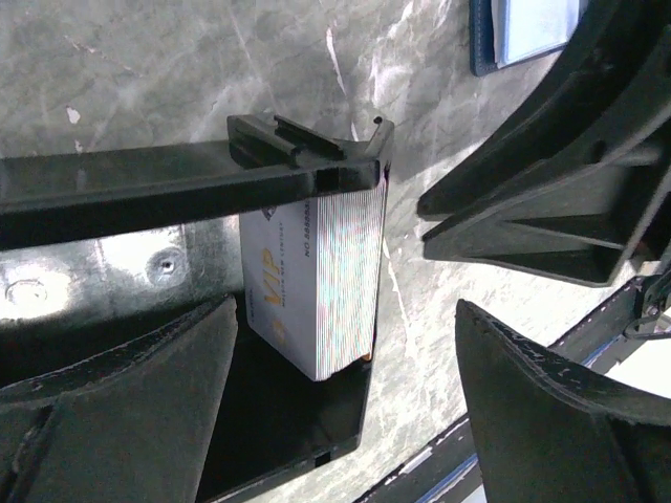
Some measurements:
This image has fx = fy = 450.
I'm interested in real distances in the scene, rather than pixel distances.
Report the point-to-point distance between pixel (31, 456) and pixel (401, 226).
211 millimeters
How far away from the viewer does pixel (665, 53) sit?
131 millimeters
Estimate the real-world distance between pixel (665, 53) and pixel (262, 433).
192 millimeters
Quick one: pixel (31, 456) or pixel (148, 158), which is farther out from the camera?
pixel (148, 158)
